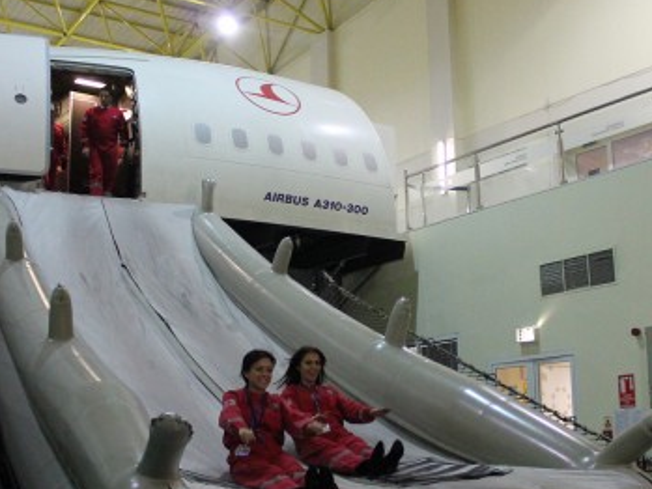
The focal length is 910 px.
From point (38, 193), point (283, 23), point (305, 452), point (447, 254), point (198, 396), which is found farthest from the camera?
point (283, 23)

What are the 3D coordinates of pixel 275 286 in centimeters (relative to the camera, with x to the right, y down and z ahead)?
(-38, 32, 690)

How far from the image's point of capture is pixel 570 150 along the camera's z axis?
10.4 meters

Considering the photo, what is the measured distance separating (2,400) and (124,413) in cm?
218

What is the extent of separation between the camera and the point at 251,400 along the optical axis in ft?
14.3

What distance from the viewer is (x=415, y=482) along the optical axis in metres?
4.40

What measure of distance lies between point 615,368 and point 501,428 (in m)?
4.16

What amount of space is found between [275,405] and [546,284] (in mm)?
5611

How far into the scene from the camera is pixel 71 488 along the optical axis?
4137 mm

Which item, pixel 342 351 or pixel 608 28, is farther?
pixel 608 28

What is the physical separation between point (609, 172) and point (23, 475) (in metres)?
6.25

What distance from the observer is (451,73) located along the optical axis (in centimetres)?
1568

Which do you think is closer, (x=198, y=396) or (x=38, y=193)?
(x=198, y=396)

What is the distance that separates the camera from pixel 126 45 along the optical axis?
2189 centimetres

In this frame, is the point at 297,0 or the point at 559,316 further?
the point at 297,0

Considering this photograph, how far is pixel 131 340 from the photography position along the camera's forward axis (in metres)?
5.97

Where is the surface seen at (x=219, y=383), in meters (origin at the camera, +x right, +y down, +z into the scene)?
(-0.66, 0.87, 5.70)

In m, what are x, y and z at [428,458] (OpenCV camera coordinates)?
(0.57, 1.18, 4.96)

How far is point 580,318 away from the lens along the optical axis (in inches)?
353

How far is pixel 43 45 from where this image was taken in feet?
29.8

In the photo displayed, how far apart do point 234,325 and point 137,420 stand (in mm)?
2979

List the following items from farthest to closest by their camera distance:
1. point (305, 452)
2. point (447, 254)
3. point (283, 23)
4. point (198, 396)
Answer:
point (283, 23), point (447, 254), point (198, 396), point (305, 452)

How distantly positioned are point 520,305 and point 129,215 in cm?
421
